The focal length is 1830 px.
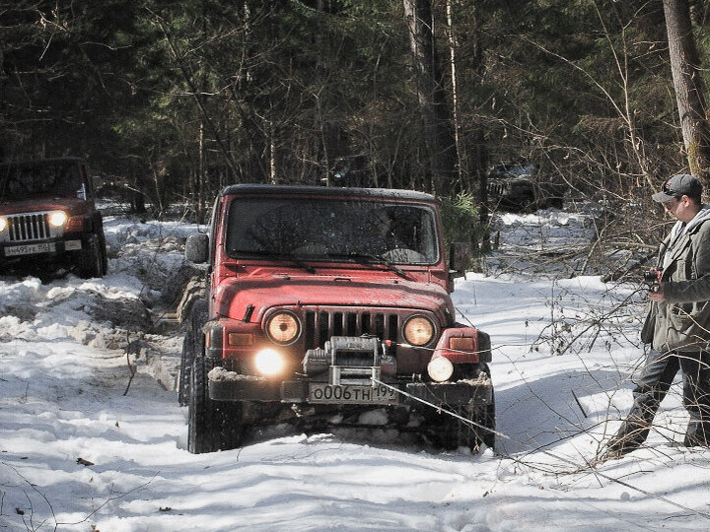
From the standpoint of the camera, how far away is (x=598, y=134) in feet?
105

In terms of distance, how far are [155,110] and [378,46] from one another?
66.2ft

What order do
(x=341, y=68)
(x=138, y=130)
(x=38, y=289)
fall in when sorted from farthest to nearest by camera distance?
(x=138, y=130) > (x=341, y=68) > (x=38, y=289)

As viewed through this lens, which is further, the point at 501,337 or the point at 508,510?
the point at 501,337

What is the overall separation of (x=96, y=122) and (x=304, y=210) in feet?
110

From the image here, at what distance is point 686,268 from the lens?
10398mm

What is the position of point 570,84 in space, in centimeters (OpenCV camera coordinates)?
(444, -375, 3762)

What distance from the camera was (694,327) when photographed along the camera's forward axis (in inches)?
405

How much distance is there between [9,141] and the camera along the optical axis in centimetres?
4085

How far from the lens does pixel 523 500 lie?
9.53 meters

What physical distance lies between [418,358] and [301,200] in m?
2.21

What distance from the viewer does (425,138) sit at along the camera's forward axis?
33344 millimetres

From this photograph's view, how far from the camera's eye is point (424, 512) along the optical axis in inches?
372

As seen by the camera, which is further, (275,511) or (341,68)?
(341,68)

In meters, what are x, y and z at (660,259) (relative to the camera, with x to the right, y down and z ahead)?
(1.87, -0.04, 11.17)

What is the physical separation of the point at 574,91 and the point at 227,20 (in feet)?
48.5

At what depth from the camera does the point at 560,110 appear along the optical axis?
39.6 m

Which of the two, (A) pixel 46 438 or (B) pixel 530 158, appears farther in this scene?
(B) pixel 530 158

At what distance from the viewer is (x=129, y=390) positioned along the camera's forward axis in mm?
15927

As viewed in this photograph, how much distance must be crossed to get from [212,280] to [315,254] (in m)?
0.82

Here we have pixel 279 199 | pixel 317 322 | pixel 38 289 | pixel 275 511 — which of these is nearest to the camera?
pixel 275 511

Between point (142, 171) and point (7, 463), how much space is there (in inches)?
2275

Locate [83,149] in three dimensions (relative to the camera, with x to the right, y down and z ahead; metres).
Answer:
(-7.37, -3.17, 49.81)
